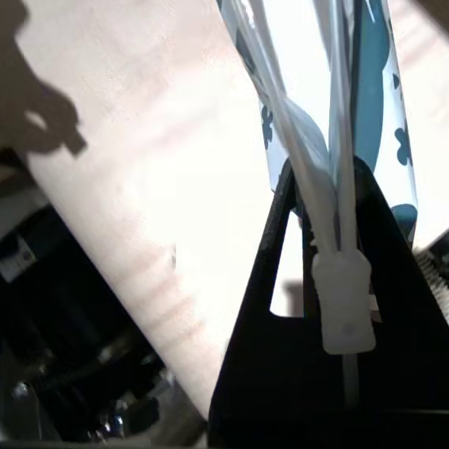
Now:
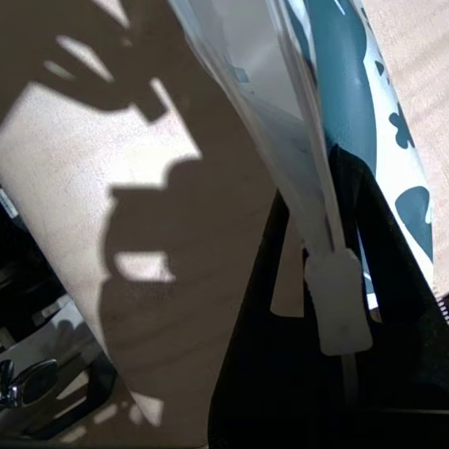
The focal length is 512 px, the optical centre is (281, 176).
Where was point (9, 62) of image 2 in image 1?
[49, 117]
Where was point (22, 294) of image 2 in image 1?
[143, 364]
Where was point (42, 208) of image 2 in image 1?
[83, 222]
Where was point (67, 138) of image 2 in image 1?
[93, 164]
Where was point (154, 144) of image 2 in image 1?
[156, 158]
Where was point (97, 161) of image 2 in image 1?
[116, 178]
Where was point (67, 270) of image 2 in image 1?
[107, 269]
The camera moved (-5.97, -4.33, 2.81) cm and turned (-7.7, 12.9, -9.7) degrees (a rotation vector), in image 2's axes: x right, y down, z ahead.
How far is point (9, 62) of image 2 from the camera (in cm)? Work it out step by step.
In image 1: (49, 117)
Lens distortion: small
Corrected for the turn = (49, 117) rotated by (7.7, -12.9, 9.7) degrees = (-96, -25)
Shift in x = -96 - 9 = -105 px
Pixels from centre = -96 - 281 = -377 px
Depth = (focal length * move right - pixels from centre * move ahead) / shift = (512 * (-5.97) - (-377) * 2.81) / (-105) = (-3056.64 - (-1059.37)) / (-105) = -1997.27 / (-105) = 19.0 cm
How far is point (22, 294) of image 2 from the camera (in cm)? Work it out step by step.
In image 1: (143, 364)
Lens distortion: small
Corrected for the turn = (143, 364) rotated by (7.7, -12.9, 9.7) degrees = (-9, 266)
Shift in x = -9 - 22 = -31 px
Pixels from centre = -9 - 281 = -290 px
Depth = (focal length * move right - pixels from centre * move ahead) / shift = (512 * (-5.97) - (-290) * 2.81) / (-31) = (-3056.64 - (-814.9)) / (-31) = -2241.74 / (-31) = 72.3 cm
